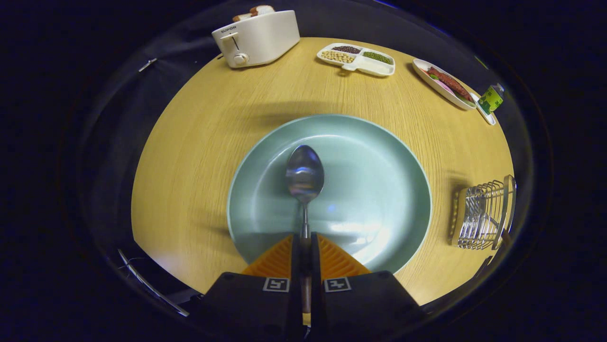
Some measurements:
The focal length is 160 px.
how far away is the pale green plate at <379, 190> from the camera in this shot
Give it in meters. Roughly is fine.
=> About 0.15 m
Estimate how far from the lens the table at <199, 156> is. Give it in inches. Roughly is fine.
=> About 7 in
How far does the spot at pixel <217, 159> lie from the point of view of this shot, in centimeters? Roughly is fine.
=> About 19 cm
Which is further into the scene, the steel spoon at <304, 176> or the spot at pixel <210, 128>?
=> The spot at pixel <210, 128>
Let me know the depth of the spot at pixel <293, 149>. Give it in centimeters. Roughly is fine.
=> About 17 cm
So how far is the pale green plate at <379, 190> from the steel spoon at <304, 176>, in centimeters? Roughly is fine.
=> About 8 cm
